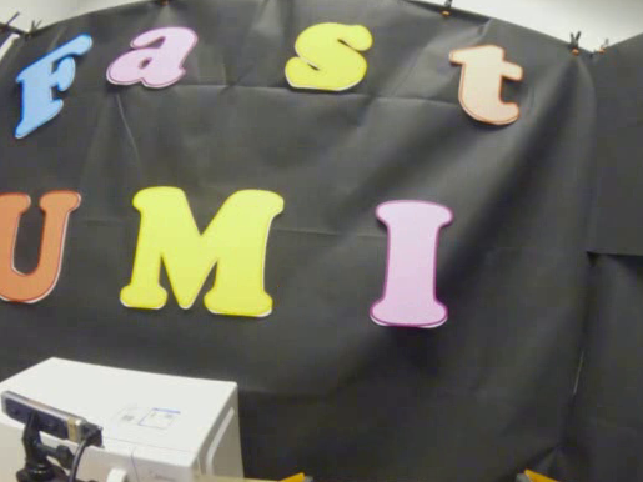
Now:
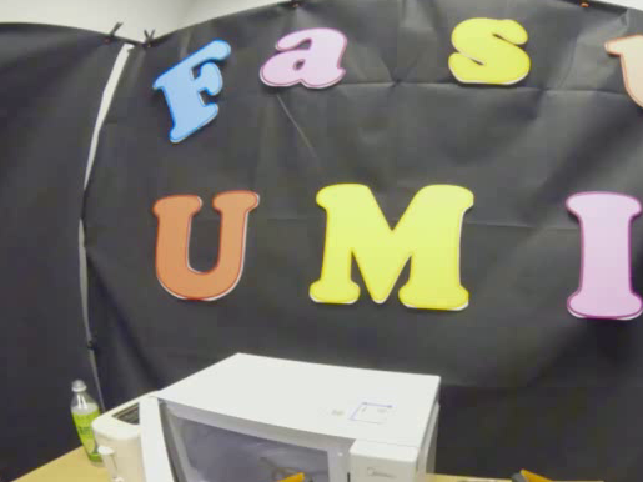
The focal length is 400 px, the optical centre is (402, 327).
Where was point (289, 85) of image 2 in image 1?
[129, 84]
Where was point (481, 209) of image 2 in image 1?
[290, 215]
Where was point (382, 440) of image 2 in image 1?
[164, 445]
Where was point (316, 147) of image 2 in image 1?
[140, 149]
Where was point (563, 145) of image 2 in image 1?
[382, 153]
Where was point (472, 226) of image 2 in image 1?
[280, 232]
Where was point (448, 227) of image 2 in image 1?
[256, 233]
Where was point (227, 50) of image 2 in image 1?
[89, 45]
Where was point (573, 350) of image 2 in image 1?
[379, 357]
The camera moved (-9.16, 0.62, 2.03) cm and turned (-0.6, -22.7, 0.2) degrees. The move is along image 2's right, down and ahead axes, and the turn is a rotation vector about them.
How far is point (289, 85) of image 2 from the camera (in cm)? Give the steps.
Match in image 1: (129, 84)
Lens distortion: too large to triangulate
Depth by eye ≈ 81.8 cm
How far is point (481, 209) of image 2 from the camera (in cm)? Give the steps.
Match in image 1: (290, 215)
Lens distortion: too large to triangulate
Depth by eye ≈ 84.2 cm
